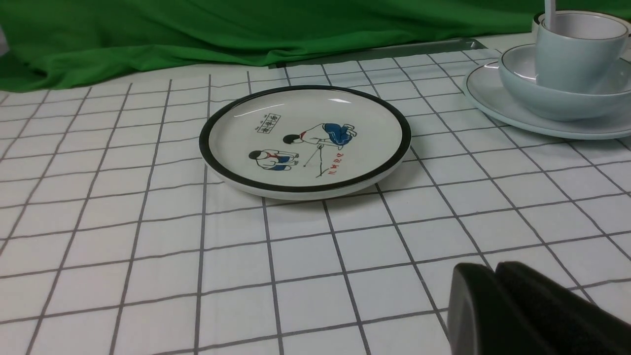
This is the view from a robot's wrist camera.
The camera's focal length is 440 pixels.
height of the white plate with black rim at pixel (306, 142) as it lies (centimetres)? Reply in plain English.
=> I'd say 2.4 centimetres.
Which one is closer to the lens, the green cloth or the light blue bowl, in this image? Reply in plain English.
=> the light blue bowl
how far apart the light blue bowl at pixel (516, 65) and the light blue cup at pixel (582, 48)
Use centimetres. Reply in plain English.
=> The distance is about 8.7 centimetres.
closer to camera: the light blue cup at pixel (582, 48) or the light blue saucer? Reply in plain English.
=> Should be the light blue cup.
